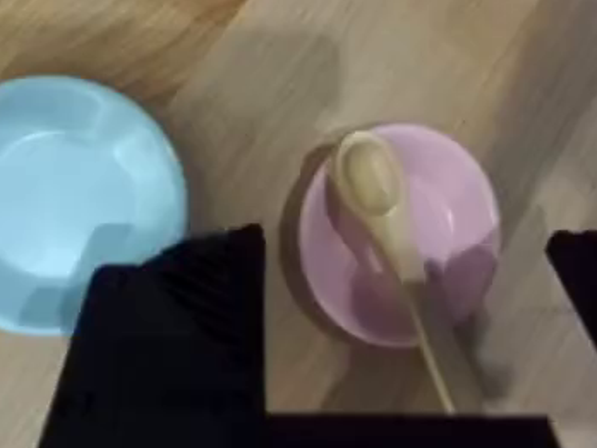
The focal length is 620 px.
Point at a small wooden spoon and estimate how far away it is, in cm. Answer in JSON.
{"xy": [366, 170], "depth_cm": 21.4}
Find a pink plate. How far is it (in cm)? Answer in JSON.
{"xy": [453, 206], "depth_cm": 22.9}
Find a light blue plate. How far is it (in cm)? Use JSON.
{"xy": [50, 184], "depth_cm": 19.3}
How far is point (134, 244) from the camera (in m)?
0.198
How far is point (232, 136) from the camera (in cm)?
21.5
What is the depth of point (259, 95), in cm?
21.8
